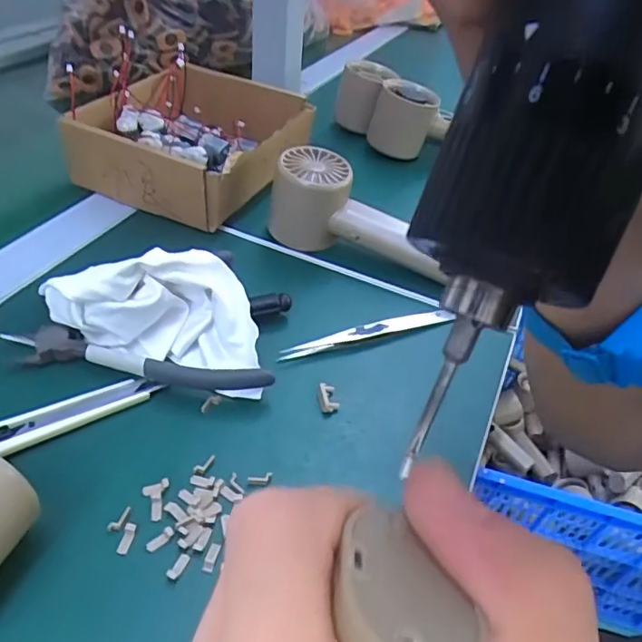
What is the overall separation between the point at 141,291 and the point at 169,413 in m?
0.071

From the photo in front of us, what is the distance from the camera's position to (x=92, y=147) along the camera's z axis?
0.408m

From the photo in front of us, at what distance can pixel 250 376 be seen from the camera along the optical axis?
297mm

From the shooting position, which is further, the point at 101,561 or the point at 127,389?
the point at 127,389

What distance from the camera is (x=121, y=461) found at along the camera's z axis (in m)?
0.270

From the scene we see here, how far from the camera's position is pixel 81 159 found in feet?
1.378

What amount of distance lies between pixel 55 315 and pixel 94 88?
40.5 centimetres

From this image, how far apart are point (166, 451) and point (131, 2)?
52.3 cm

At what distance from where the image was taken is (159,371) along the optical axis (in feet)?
0.989

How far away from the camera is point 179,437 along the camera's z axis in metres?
0.285

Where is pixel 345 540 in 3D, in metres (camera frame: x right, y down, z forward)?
(0.004, 0.039, 0.096)

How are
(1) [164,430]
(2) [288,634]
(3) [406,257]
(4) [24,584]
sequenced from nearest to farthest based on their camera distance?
(2) [288,634] < (4) [24,584] < (1) [164,430] < (3) [406,257]

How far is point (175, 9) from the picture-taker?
0.591 m

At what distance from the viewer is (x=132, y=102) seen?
0.471 m

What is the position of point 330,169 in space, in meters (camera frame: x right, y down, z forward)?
(0.007, -0.109, 0.392)

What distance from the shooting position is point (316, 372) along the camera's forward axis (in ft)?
1.067

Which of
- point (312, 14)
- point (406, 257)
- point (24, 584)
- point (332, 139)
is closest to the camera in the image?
point (24, 584)

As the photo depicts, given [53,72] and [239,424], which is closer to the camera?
[239,424]

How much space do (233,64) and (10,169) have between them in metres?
0.596

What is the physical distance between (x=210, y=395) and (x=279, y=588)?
0.225 metres

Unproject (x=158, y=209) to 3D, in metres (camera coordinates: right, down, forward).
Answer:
(-0.126, -0.086, 0.421)

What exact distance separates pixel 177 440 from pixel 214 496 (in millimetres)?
39

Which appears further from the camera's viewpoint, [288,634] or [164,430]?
[164,430]
